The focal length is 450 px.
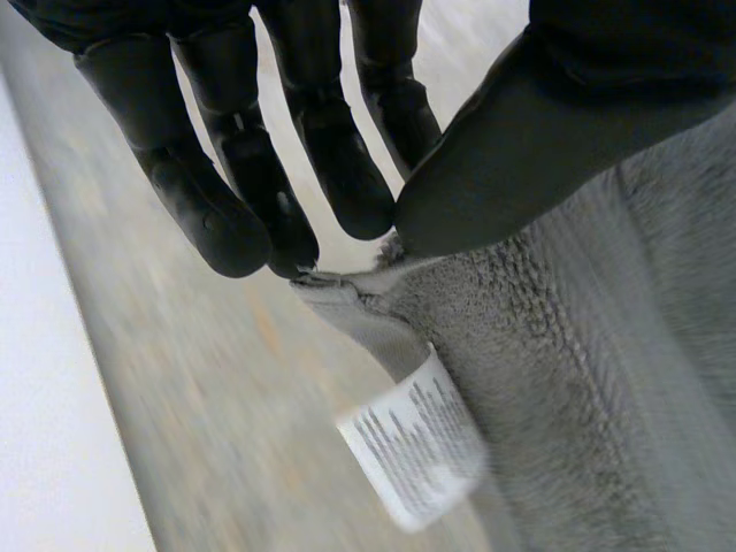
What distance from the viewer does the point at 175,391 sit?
598 mm

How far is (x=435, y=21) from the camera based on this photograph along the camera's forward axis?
655mm

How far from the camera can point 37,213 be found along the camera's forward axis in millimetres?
689

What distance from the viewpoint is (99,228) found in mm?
687

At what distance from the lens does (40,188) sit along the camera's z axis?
2.362 feet

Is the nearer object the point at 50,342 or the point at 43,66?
the point at 50,342

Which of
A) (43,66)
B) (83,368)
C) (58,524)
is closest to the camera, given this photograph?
(58,524)

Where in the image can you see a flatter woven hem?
[351, 316]

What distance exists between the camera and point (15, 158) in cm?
71.9

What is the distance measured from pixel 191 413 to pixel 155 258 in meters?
0.233

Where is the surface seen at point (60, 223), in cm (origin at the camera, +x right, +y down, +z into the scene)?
(-48.2, -8.8, 69.9)

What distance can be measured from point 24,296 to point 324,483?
18.30 inches

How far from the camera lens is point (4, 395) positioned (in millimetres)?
501

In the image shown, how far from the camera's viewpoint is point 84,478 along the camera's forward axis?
1.712ft

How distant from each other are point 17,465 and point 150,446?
14.1cm

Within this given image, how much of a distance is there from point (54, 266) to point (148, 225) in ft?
0.485

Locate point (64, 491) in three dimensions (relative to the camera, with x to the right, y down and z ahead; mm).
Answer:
(-337, 235, 496)

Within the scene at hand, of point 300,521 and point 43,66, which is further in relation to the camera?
point 43,66
